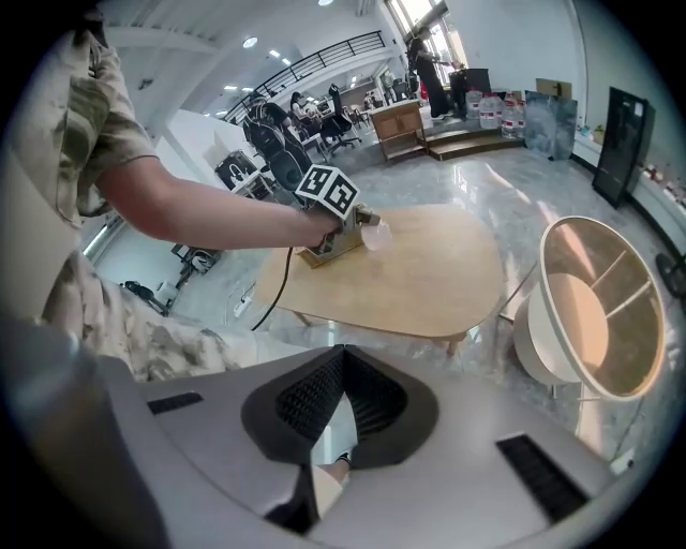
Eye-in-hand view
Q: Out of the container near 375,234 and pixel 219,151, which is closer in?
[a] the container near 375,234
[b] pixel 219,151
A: [a] the container near 375,234
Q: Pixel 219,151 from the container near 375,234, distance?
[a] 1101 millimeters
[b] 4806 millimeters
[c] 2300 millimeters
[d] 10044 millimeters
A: [b] 4806 millimeters
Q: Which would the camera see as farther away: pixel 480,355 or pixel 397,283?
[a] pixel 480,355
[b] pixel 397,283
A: [a] pixel 480,355
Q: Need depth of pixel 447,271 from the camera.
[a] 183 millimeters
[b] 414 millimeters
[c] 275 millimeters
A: [b] 414 millimeters
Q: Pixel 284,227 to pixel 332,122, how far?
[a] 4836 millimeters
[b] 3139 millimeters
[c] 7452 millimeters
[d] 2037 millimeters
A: [b] 3139 millimeters
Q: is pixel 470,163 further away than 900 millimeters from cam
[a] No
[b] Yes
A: [b] Yes
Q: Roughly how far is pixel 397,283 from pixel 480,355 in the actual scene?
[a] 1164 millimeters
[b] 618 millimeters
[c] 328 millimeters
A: [b] 618 millimeters
